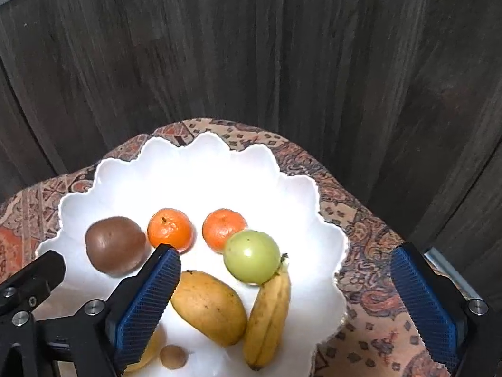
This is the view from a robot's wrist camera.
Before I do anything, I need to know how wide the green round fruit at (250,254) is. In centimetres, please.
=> 4.8 cm
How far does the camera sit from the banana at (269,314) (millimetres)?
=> 213 mm
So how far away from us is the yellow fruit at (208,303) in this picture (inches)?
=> 8.3 in
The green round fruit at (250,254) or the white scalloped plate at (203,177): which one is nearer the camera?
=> the green round fruit
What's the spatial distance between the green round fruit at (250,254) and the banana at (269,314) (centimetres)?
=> 5.2 cm
